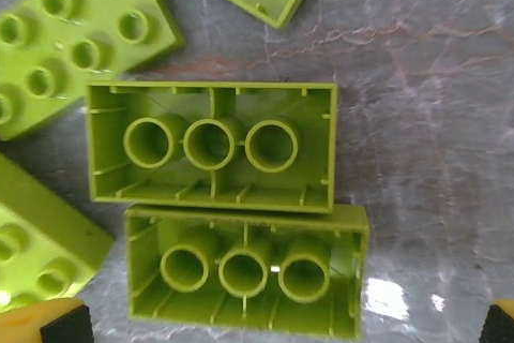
Distance from the claw tips to the lime green brick at <15, 249> is estimated at 78 mm.
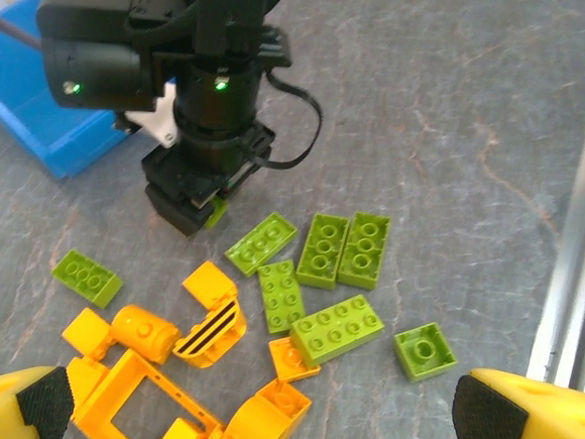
Distance from the claw tips to the small green square at <425, 353> is estimated at 236 mm.
